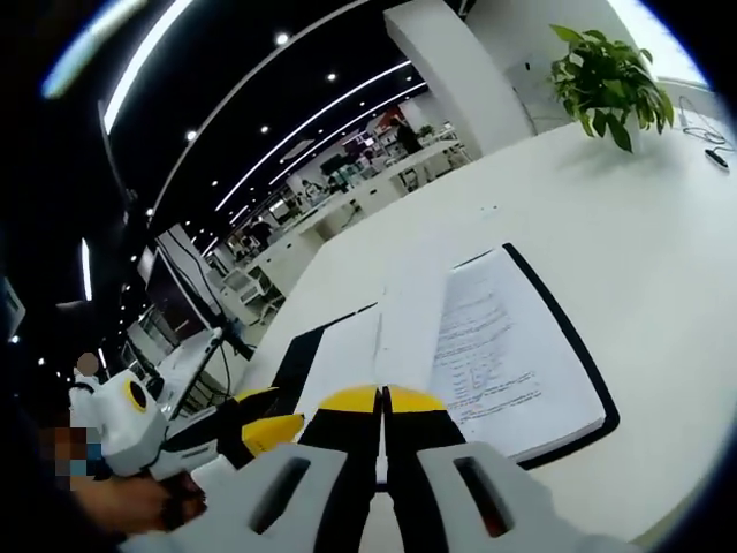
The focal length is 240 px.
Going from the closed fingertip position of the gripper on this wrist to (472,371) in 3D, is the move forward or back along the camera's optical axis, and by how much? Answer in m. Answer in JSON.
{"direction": "forward", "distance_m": 0.090}

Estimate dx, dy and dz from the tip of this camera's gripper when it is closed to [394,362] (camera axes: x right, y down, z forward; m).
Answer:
(0.016, 0.038, 0.167)

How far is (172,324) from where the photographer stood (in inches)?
21.40

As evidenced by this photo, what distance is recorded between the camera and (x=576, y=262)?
0.237m

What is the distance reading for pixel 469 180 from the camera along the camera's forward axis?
2.433 feet

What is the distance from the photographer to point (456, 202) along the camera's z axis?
0.639 meters

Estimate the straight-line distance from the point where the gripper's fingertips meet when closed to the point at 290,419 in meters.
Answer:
0.080

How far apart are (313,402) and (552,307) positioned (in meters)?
0.337

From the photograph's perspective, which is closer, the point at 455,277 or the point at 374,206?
the point at 455,277

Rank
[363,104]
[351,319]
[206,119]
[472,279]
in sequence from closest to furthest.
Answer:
[472,279] → [351,319] → [206,119] → [363,104]

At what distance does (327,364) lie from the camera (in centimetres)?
37.5

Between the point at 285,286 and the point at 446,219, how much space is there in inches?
103.00

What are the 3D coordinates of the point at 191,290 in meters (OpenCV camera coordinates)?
(-0.442, 0.021, 0.452)

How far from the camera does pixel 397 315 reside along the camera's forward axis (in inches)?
14.45

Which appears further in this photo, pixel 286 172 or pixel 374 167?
pixel 286 172

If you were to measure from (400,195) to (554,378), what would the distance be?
2.430 metres

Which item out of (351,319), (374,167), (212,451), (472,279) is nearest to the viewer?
(212,451)

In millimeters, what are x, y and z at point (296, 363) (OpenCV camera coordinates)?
(-159, 158, 436)

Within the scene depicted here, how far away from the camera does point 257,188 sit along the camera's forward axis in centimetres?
542.2

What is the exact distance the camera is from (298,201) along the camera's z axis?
5.620 meters

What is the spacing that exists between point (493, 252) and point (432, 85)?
117.30 inches

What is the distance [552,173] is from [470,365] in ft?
1.787

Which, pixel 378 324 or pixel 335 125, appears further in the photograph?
pixel 335 125

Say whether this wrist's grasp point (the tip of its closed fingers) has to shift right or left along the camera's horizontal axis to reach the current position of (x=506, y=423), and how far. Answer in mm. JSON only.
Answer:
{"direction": "right", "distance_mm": 100}

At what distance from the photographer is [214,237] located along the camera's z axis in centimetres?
505.8

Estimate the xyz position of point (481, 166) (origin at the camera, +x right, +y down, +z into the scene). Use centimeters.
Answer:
(39.7, -44.4, 79.8)

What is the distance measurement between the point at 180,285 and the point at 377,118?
6842mm
